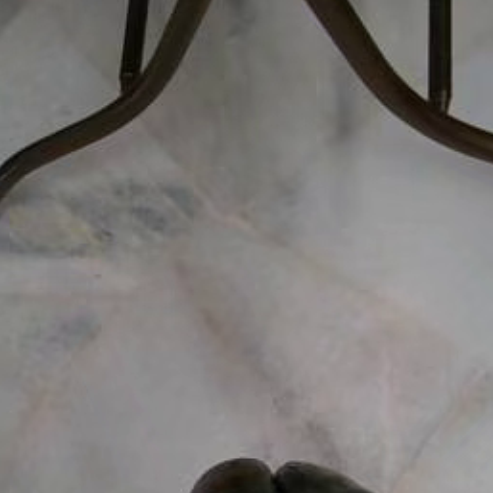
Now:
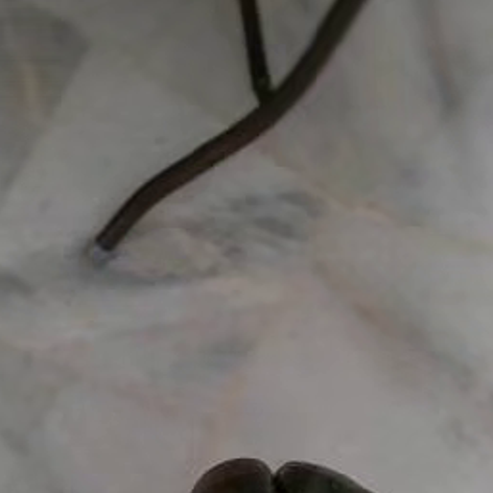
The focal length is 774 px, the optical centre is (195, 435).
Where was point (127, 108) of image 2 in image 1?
[43, 74]
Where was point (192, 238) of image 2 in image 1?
[71, 215]
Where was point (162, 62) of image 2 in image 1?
[86, 34]
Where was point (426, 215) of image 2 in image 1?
[295, 235]
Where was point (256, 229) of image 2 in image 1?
[130, 217]
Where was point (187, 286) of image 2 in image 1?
[53, 261]
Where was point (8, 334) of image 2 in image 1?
out of view
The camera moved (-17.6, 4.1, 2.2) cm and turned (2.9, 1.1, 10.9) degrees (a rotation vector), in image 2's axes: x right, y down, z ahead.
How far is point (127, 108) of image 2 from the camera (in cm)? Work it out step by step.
Same point in image 1: (43, 74)
Lens distortion: small
With the camera's turn undone = (43, 74) rotated by (-2.9, -1.1, -10.9) degrees = (-30, 155)
Disparity in x = -30 - 127 = -157 px
Pixels from centre = -30 - 195 = -225 px
Depth = (focal length · move right - pixels from centre · move ahead) / disparity = (774 · (-17.6) - (-225) · 2.2) / (-157) = (-13622.4 - (-495)) / (-157) = -13127.4 / (-157) = 83.6 cm
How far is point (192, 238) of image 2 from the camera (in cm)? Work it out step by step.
Same point in image 1: (71, 215)
Lens distortion: small
With the camera's turn undone = (71, 215) rotated by (-2.9, -1.1, -10.9) degrees = (22, 284)
Disparity in x = 22 - 192 = -170 px
Pixels from centre = 22 - 195 = -173 px
Depth = (focal length · move right - pixels from centre · move ahead) / disparity = (774 · (-17.6) - (-173) · 2.2) / (-170) = (-13622.4 - (-380.6)) / (-170) = -13241.8 / (-170) = 77.9 cm
